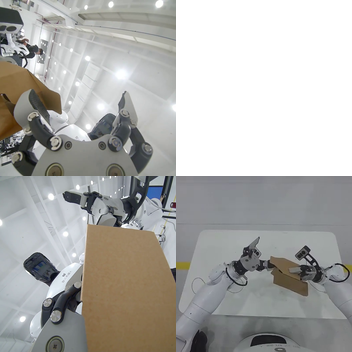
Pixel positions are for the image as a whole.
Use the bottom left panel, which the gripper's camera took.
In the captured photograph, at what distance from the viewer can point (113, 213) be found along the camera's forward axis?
15.6 centimetres

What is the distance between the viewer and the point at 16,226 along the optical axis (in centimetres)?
286.8

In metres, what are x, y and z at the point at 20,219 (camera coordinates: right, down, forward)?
(-2.576, -1.693, 2.887)

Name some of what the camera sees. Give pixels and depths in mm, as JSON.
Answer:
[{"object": "broad carton panel", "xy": [128, 284], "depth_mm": 60}]

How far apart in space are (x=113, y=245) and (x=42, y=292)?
4.974 metres

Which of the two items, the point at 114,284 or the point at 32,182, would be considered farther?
the point at 32,182

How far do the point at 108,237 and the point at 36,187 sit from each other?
14.630 feet

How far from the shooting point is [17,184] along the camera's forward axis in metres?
2.387

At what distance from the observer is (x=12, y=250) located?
9.937 feet

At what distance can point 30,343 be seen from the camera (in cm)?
410.2

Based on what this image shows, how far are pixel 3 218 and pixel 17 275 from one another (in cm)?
224.8

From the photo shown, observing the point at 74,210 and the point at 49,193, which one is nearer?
the point at 49,193

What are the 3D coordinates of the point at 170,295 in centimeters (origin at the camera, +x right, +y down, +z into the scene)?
(6.3, 2.4, 5.6)

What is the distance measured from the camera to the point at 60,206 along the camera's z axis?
3.562 meters

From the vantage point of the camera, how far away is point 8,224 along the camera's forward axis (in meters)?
2.704

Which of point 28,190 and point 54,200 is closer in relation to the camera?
point 28,190

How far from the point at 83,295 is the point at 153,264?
0.223ft

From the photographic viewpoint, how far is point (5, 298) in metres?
3.305
